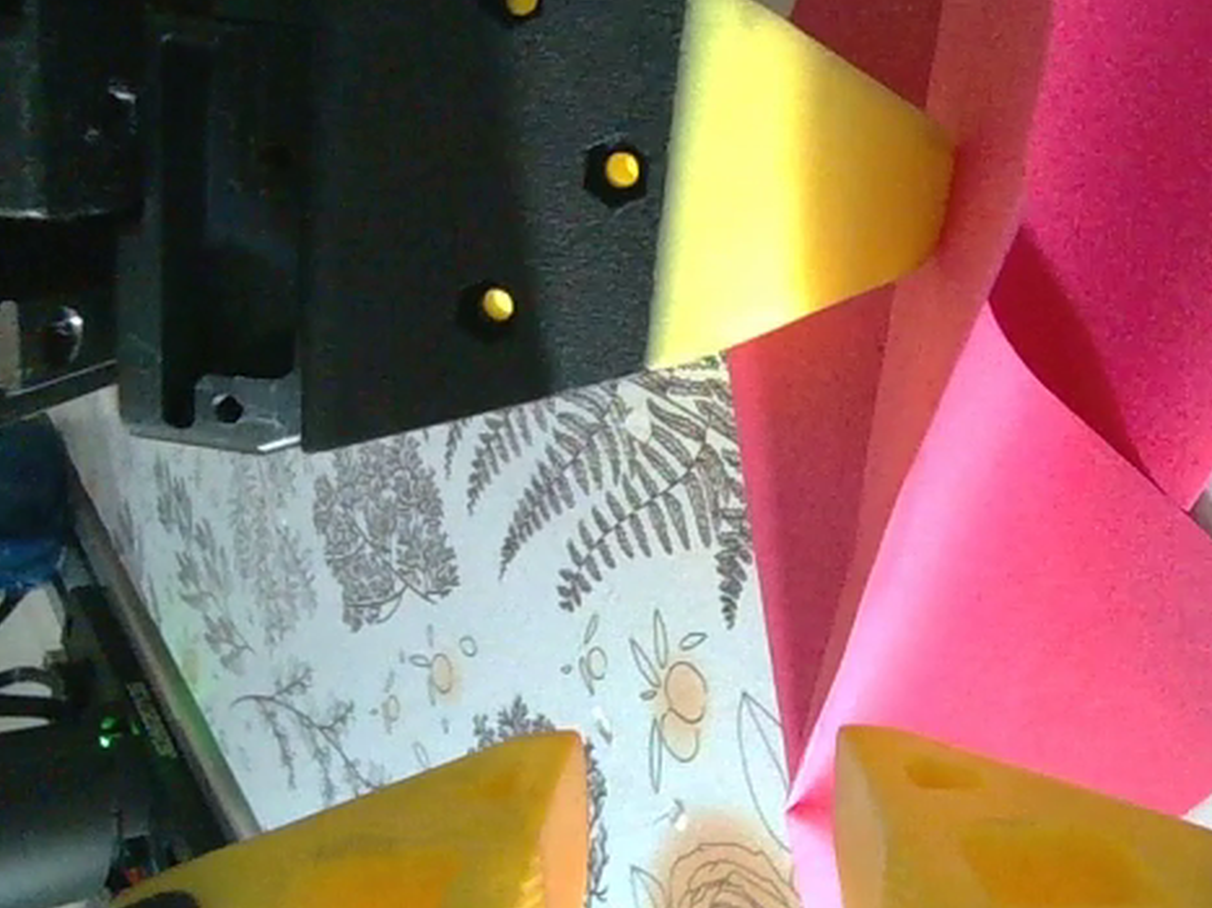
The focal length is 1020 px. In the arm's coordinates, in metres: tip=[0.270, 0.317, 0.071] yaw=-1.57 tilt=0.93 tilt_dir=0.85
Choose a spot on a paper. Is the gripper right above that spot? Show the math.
Paper: pixel (1067, 634)
Where the gripper would land: (1003, 698)
Gap right in the image ≈ 0.008 m
Gap up in the image ≈ 0.009 m
Image right, in the arm's axes = (cos(yaw), sin(yaw)) = (cos(-1.57), sin(-1.57)) = (0.001, -1.000)
Image up, in the arm's axes = (-sin(yaw), cos(yaw)) = (1.000, 0.001)
Move = gap right * image right + gap up * image up = 0.008 * (0.001, -1.000) + 0.009 * (1.000, 0.001) = (0.009, -0.008) m
Target = tip + move = (0.270, 0.317) + (0.009, -0.008) = (0.279, 0.309) m
Distance to move = sqrt(0.009^2 + (-0.008)^2) = 0.012 m
Lined up (within 0.02 m)? 0.012 < 0.02, so yes
